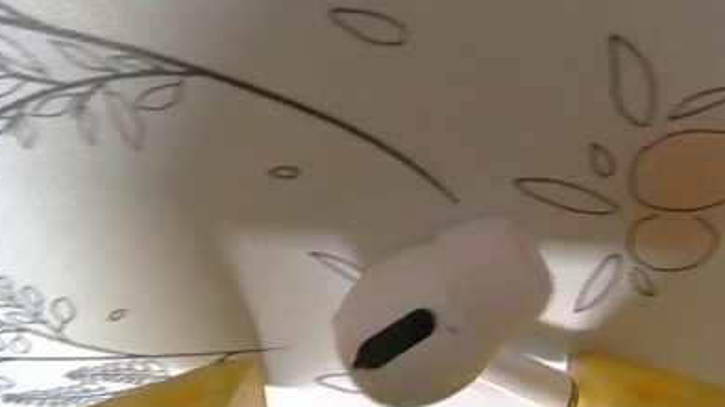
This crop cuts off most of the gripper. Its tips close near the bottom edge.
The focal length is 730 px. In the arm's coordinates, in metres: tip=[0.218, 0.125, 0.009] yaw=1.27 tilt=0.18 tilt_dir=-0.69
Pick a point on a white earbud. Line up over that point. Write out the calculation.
White earbud: at (424, 324)
Spot straight below the gripper: (416, 379)
Offset right in the picture ~ 0.002 m
Offset up in the picture ~ 0.024 m
Picture right, in the arm's axes = (cos(yaw), sin(yaw)) = (cos(1.27), sin(1.27)) = (0.296, 0.955)
Picture up, in the arm's axes = (-sin(yaw), cos(yaw)) = (-0.955, 0.296)
Move = offset right * picture right + offset up * picture up = 0.002 * (0.296, 0.955) + 0.024 * (-0.955, 0.296) = (-0.022, 0.009) m
Target = tip + move = (0.218, 0.125) + (-0.022, 0.009) = (0.196, 0.134) m
Length of the move = sqrt((-0.022)**2 + 0.009**2) = 0.024 m
Lined up already (within 0.02 m)? 0.024 >= 0.02, so no
